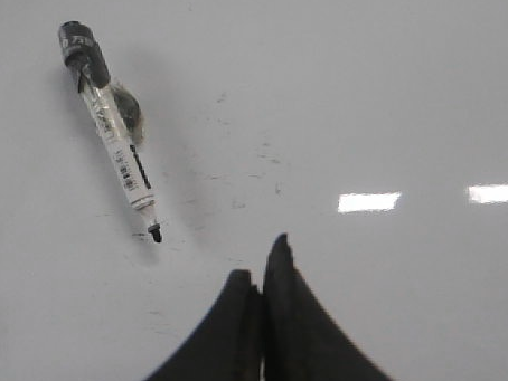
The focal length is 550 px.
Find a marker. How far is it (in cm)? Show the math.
Pixel: (112, 124)
Endpoints: (72, 22), (155, 200)
Apparent size = √((155 - 72)² + (200 - 22)²) = 196 px
Physical size ≈ 11.4 cm
Depth = focal length · physical size / apparent size = 550 · 11.4 / 196 = 32.0 cm
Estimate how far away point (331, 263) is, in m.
0.324
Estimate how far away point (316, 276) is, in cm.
32.4
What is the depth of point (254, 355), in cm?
9.7
